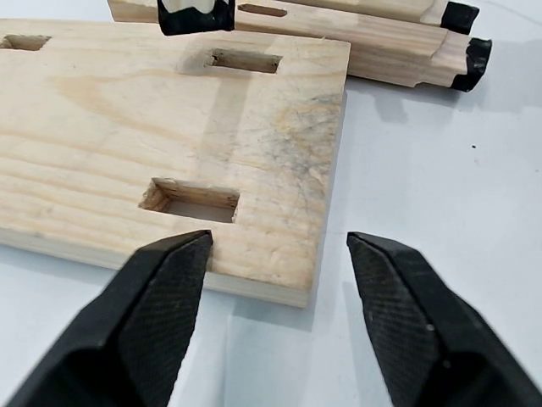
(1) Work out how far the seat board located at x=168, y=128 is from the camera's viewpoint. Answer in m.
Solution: 0.123 metres
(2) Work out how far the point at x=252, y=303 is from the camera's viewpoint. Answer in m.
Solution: 0.116 metres
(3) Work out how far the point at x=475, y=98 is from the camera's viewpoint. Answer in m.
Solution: 0.175 metres
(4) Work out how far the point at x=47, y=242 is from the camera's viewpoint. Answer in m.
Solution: 0.100 metres
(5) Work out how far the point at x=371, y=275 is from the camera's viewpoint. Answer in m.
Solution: 0.078 metres
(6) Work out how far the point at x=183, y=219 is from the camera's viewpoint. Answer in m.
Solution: 0.101 metres
